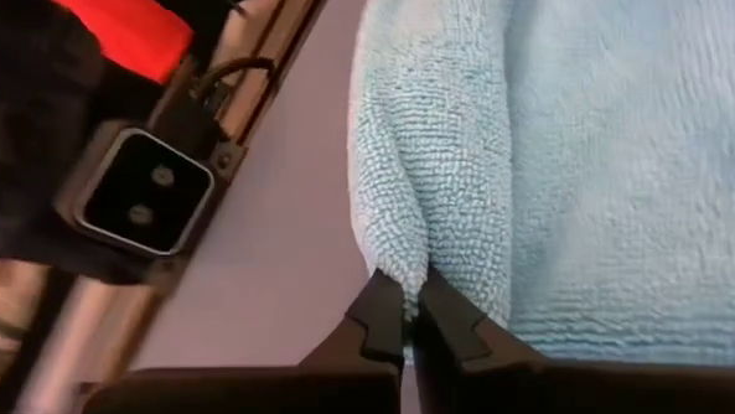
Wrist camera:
Figure out whether point [376, 52] or point [132, 319] is nearer the camera. Return JSON.
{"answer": "point [376, 52]"}

whats closer to the camera point [501, 340] or point [77, 193]
Return JSON.
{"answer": "point [501, 340]"}

Tell me how far it is between point [703, 327] and point [77, 193]. Give it in millimetres. Return JSON.
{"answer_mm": 200}

Depth reading at point [703, 327]? Give it in millimetres. Return JSON.
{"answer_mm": 94}

Say whether point [135, 158] is located less than 400 mm from the camera that shot this. Return JSON.
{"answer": true}

